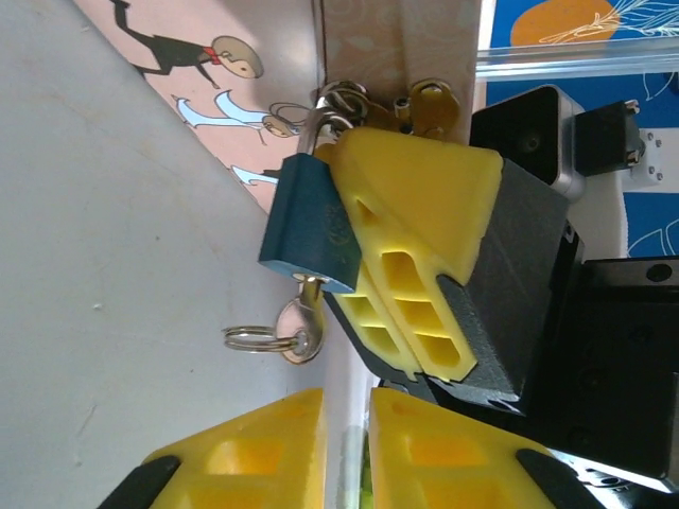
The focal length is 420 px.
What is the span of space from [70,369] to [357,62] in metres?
0.095

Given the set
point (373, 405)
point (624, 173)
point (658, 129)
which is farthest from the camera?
point (658, 129)

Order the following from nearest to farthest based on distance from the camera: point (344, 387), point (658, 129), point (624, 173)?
point (624, 173), point (344, 387), point (658, 129)

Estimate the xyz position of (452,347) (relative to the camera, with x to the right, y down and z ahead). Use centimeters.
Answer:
(2.7, 2.3, 10.1)

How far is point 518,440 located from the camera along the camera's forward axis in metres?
0.066

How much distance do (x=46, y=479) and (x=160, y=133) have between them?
90 mm

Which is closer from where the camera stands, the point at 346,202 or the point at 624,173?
the point at 346,202

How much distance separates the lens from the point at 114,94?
102 mm

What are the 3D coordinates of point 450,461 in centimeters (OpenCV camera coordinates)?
(1.9, 3.6, 7.2)

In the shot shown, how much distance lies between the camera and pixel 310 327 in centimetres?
9.1

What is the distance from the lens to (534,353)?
0.102m

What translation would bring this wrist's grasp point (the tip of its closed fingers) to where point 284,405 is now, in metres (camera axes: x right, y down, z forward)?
(-0.012, -0.005, -0.013)

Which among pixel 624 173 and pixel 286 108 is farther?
pixel 624 173

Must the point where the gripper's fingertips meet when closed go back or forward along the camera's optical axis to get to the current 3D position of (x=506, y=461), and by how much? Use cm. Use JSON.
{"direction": "back", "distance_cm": 3.3}

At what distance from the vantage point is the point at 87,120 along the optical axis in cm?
9.6

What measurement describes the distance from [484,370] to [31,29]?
0.118 metres

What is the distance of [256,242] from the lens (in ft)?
0.593

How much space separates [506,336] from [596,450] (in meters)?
0.034

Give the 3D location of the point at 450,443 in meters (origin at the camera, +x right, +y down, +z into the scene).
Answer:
(0.019, 0.032, 0.070)

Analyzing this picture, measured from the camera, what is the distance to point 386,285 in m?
0.097

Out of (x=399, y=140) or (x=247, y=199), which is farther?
(x=247, y=199)

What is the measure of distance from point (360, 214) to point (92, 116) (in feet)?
0.220

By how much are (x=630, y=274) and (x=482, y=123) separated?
0.085 m

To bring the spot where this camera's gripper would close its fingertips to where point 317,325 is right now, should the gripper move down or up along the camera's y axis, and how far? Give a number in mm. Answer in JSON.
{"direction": "up", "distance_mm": 19}

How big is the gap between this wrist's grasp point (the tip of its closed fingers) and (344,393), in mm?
272

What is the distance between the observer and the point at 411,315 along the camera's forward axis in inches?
3.94

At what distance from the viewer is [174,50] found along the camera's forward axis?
3.88 inches
